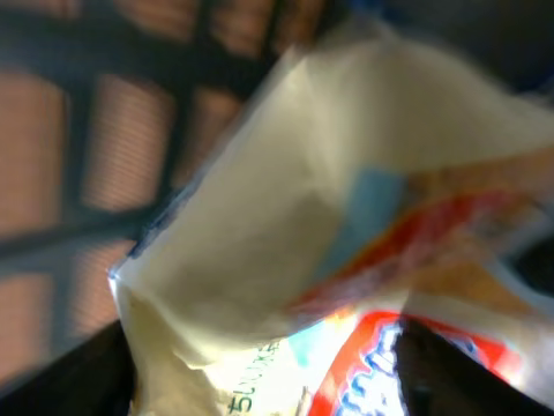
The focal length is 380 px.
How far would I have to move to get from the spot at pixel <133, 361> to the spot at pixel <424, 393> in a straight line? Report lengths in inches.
~3 inches.
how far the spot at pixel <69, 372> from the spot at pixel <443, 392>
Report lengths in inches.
~3 inches.
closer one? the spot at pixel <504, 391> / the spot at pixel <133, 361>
The spot at pixel <504, 391>.
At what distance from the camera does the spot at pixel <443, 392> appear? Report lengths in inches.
~3 inches.
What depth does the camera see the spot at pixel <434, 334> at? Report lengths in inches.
~3 inches.
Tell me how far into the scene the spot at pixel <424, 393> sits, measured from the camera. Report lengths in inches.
~3 inches.
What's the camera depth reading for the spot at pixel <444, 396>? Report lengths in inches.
~3 inches.
